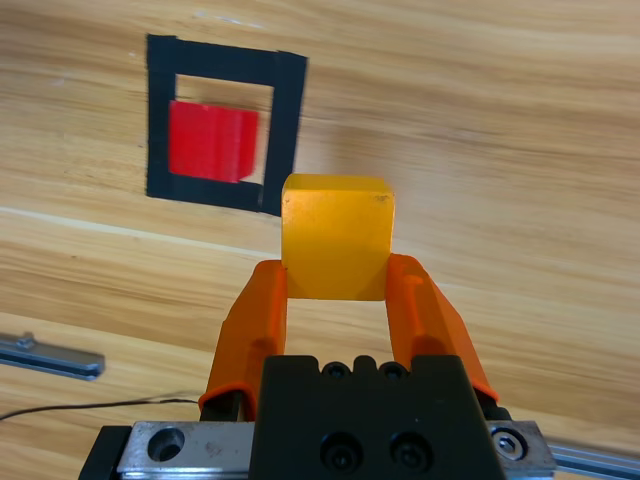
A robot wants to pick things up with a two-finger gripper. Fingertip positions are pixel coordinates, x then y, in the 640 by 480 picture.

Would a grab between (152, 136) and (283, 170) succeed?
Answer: Yes

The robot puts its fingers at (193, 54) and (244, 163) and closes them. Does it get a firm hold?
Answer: No

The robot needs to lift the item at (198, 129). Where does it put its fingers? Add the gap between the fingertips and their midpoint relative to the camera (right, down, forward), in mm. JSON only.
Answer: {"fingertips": [[168, 133], [268, 148]], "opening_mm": 66, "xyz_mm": [-65, -68, 249]}

